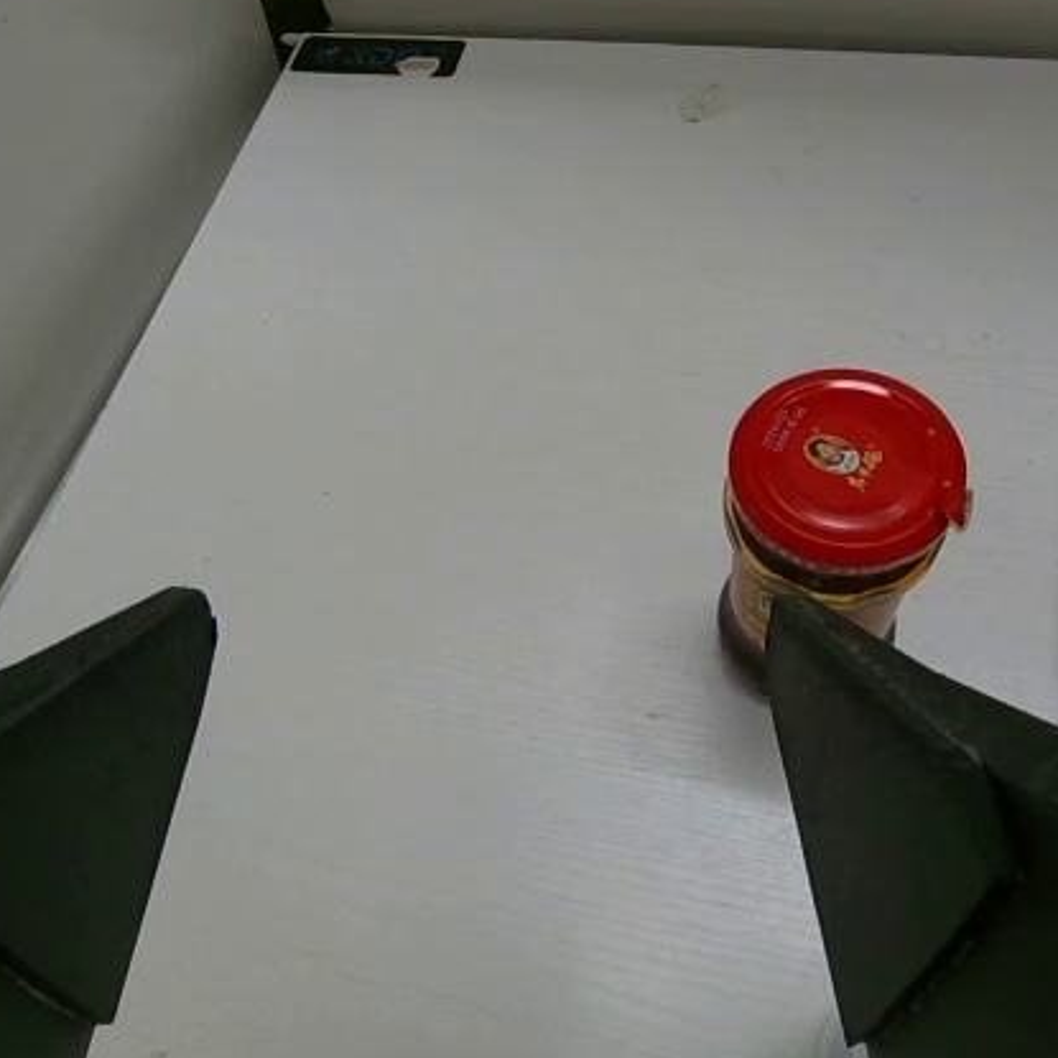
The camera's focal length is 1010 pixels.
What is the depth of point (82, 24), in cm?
51.3
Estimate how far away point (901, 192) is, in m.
0.510
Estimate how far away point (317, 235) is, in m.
0.558
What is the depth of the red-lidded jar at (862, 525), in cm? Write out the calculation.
Actual size: about 6.1 cm
Edges: (729, 520), (953, 530)
Size in pixels = sqrt((953 - 729)^2 + (530 - 520)^2) = 224 px
Distance from the camera = focal length * actual size / size in pixels = 1010 * 6.1 / 224 = 27.5 cm
